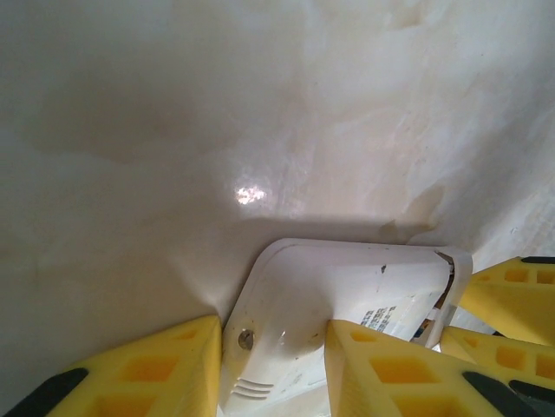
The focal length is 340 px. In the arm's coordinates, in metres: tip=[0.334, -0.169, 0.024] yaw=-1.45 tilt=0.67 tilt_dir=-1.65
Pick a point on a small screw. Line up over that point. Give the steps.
Small screw: at (247, 340)
Where the gripper would land: (274, 336)
Offset right in the image ≈ -0.009 m
Offset up in the image ≈ 0.007 m
Image right, in the arm's axes = (cos(yaw), sin(yaw)) = (cos(-1.45), sin(-1.45)) = (0.121, -0.993)
Image up, in the arm's axes = (-sin(yaw), cos(yaw)) = (0.993, 0.121)
Move = offset right × image right + offset up × image up = -0.009 × (0.121, -0.993) + 0.007 × (0.993, 0.121) = (0.006, 0.010) m
Goal = tip + move = (0.334, -0.169) + (0.006, 0.010) = (0.340, -0.159) m
Distance to move = √(0.006² + 0.010²) = 0.012 m
Lined up before moving (within 0.02 m)? 0.012 < 0.02, so yes
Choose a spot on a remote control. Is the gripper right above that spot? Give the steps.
Remote control: at (347, 278)
Where the gripper would land: (274, 336)
Offset right in the image ≈ 0.019 m
Offset up in the image ≈ 0.016 m
Image right, in the arm's axes = (cos(yaw), sin(yaw)) = (cos(-1.45), sin(-1.45)) = (0.121, -0.993)
Image up, in the arm's axes = (-sin(yaw), cos(yaw)) = (0.993, 0.121)
Move = offset right × image right + offset up × image up = 0.019 × (0.121, -0.993) + 0.016 × (0.993, 0.121) = (0.018, -0.017) m
Goal = tip + move = (0.334, -0.169) + (0.018, -0.017) = (0.352, -0.186) m
Distance to move = √(0.018² + (-0.017)²) = 0.025 m
Lined up (within 0.02 m)? 0.025 ≥ 0.02, so no
